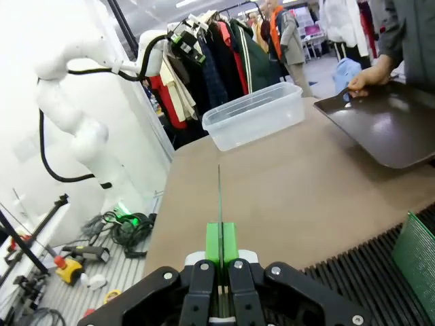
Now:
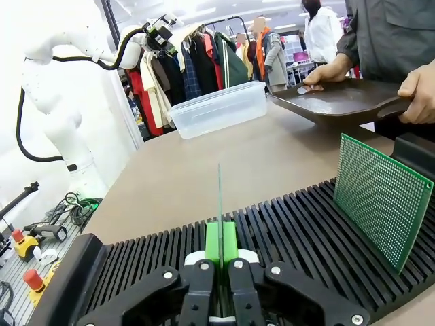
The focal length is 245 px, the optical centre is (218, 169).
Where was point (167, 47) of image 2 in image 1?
[194, 56]
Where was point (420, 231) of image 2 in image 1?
out of view
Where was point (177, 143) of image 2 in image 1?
[214, 156]
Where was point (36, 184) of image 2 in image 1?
[65, 196]
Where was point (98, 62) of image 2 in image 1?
[119, 73]
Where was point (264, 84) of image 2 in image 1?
[300, 90]
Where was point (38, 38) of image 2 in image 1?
[49, 56]
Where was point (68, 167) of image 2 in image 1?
[103, 185]
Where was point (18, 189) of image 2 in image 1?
[48, 204]
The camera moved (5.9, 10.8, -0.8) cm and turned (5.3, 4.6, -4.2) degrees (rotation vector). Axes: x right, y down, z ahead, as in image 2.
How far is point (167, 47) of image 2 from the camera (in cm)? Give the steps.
Match in image 1: (194, 56)
Lens distortion: too large to triangulate
Depth by eye ≈ 72.8 cm
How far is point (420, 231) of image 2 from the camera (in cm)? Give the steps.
Match in image 1: out of view, so can't triangulate
Depth by eye ≈ 15.7 cm
